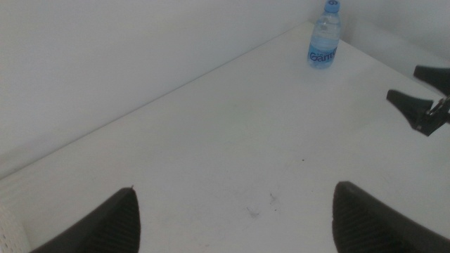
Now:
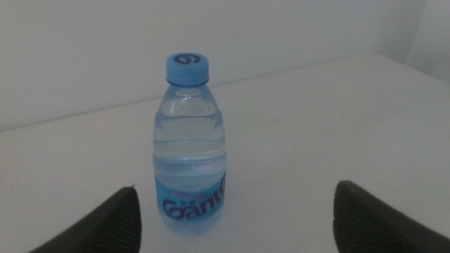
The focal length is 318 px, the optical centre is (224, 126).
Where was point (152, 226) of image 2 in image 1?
[175, 189]
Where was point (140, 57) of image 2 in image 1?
[139, 79]
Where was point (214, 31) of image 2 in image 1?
[184, 46]
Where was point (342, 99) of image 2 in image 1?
[280, 74]
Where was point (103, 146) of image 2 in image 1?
[132, 144]
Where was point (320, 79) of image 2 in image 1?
[266, 56]
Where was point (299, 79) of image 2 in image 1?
[251, 59]
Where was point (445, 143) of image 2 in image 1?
[341, 103]
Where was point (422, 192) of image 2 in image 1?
[319, 142]
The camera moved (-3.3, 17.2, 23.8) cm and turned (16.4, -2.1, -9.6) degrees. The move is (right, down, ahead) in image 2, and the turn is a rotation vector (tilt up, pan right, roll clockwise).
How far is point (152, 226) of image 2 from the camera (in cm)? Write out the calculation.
Match in image 1: (175, 189)
Lens distortion: small
Without the rotation = (175, 189) rotated by (-16.4, 2.1, 9.6) degrees = (164, 282)
Parallax in y = 282 - 226 = 56 px
Pixels from centre = 282 - 126 = 156 px
Depth = (focal length * move down - pixels from centre * move ahead) / parallax = (318 * 17.2 - 156 * 23.8) / 56 = (5469.6 - 3712.8) / 56 = 1756.8 / 56 = 31.4 cm
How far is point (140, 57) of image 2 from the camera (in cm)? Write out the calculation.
Match in image 1: (139, 79)
Lens distortion: small
Without the rotation = (139, 79) rotated by (-16.4, 2.1, 9.6) degrees = (153, 158)
Parallax in y = 158 - 57 = 101 px
Pixels from centre = 158 - 126 = 32 px
Depth = (focal length * move down - pixels from centre * move ahead) / parallax = (318 * 17.2 - 32 * 23.8) / 101 = (5469.6 - 761.6) / 101 = 4708 / 101 = 46.6 cm
